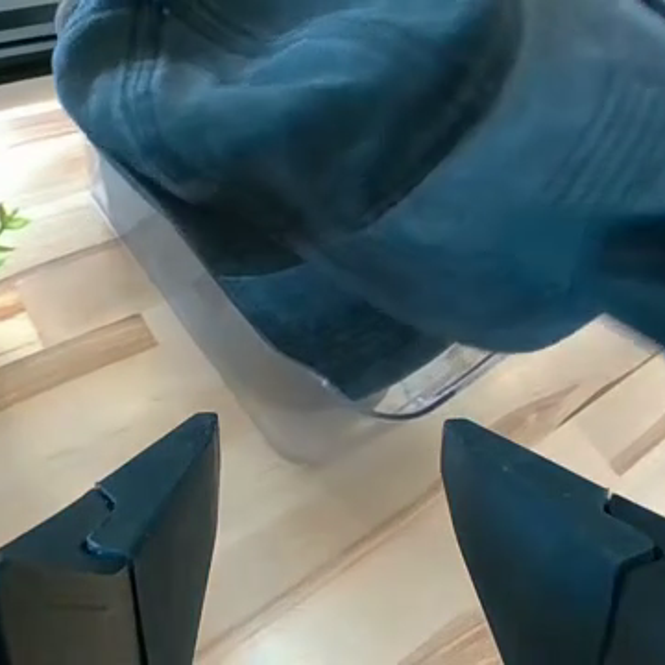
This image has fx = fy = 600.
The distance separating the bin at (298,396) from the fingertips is 22 cm.
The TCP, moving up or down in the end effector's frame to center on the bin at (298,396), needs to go 9 cm down.
